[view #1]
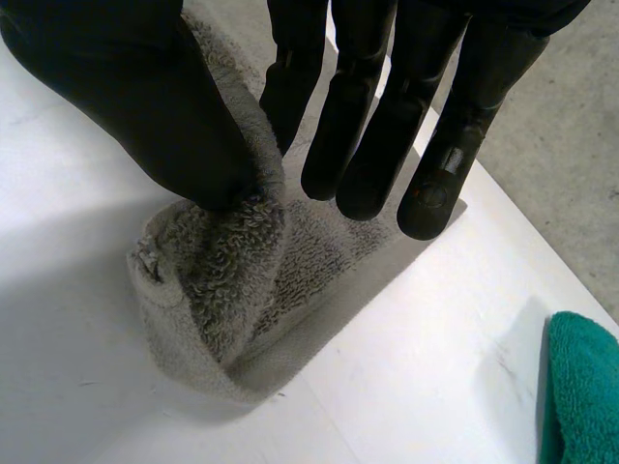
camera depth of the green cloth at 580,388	25.4 cm
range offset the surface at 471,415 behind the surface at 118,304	8.1 cm
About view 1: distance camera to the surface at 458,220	38.1 cm
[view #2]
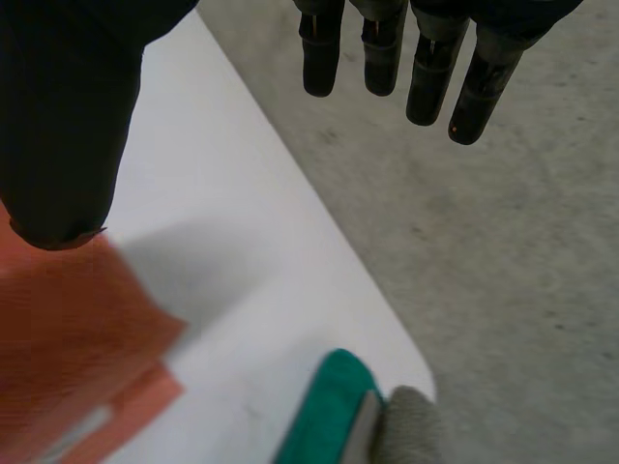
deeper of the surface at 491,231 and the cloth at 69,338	the surface at 491,231
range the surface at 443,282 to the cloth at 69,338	53.0 cm
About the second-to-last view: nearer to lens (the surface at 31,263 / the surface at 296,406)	the surface at 31,263
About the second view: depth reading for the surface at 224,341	31.0 cm
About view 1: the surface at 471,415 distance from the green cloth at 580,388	9.7 cm
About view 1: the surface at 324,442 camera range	15.4 cm
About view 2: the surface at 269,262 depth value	42.1 cm
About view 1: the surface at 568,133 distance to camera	53.0 cm
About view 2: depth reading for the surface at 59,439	19.2 cm
